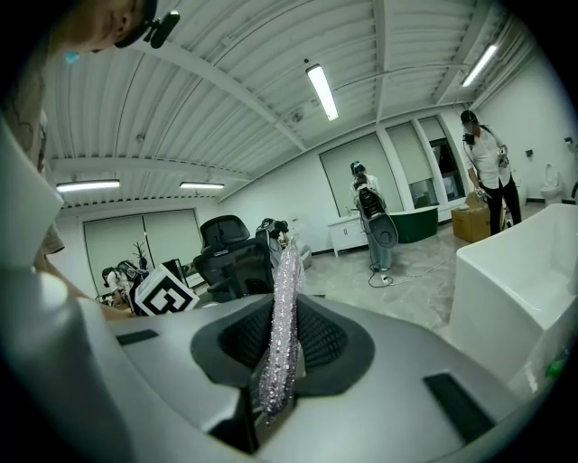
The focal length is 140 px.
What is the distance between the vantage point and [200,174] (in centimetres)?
272.1

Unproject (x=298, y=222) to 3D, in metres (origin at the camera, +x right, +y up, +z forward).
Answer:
(0.300, 0.176, 3.716)

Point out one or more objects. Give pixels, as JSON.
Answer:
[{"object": "scourer", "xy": [280, 325]}]

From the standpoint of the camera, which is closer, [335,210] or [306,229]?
[335,210]

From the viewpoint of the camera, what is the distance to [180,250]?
365.0 centimetres

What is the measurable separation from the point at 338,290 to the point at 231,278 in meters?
1.532

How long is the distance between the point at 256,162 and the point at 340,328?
4.050m

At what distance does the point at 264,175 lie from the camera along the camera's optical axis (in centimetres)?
402.7

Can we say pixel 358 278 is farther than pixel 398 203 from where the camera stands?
No

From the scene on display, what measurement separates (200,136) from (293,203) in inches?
104.80

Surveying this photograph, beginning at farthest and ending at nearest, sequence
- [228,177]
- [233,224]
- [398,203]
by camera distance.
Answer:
1. [228,177]
2. [398,203]
3. [233,224]

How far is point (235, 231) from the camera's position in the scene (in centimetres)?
80.4

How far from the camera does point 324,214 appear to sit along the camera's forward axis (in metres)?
3.408

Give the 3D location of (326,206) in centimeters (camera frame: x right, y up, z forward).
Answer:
(98.8, 57.6, 336.8)

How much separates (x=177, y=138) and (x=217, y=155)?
993 mm

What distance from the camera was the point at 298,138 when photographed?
2793mm

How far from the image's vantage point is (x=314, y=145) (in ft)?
10.033

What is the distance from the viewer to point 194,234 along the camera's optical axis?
416.9cm
